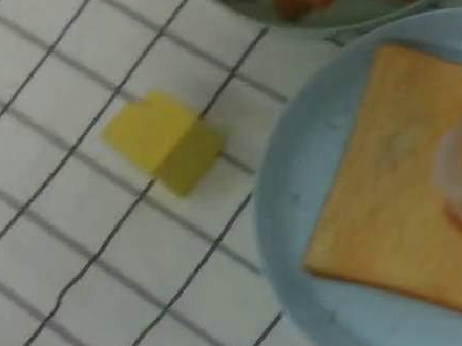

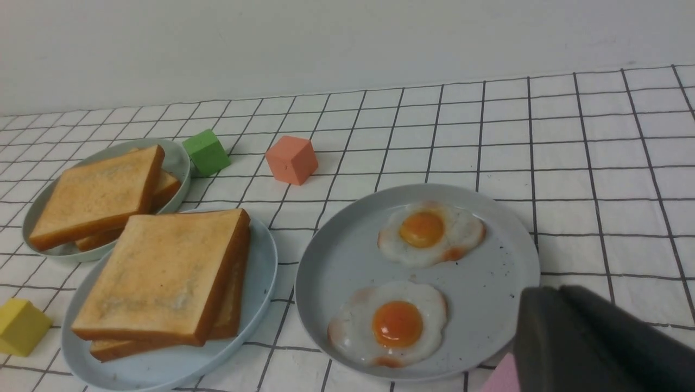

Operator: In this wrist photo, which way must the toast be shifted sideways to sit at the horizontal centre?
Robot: right
